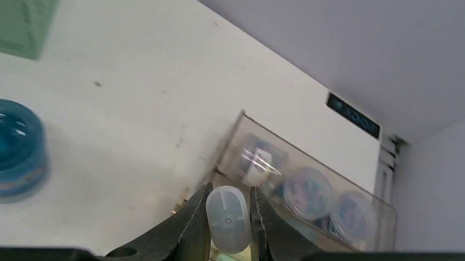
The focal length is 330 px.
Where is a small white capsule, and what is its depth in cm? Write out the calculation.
Position in the image: (229, 223)
Edges: (222, 185), (235, 253)
Span in the image = √((235 − 222)² + (253 − 185)²) = 69 px
Real span ≈ 2.3 cm
Depth = focal length × real span / span in the image = 330 × 2.3 / 69 = 11.0 cm
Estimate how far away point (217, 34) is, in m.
0.475
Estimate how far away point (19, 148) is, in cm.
24.0
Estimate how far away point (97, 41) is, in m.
0.386
